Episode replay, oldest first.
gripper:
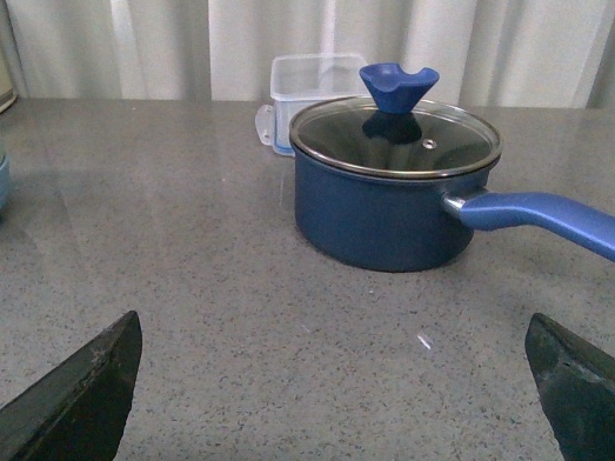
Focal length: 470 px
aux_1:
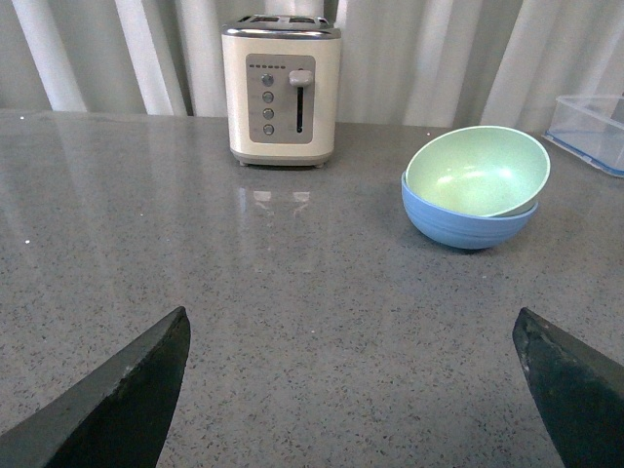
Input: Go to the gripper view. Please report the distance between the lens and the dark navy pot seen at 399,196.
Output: 321 millimetres
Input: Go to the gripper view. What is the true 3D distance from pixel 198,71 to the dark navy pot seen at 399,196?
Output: 533 millimetres
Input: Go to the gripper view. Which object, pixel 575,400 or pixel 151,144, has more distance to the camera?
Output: pixel 151,144
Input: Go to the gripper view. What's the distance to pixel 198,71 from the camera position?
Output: 737 millimetres
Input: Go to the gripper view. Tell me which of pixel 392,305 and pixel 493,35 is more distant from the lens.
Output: pixel 493,35
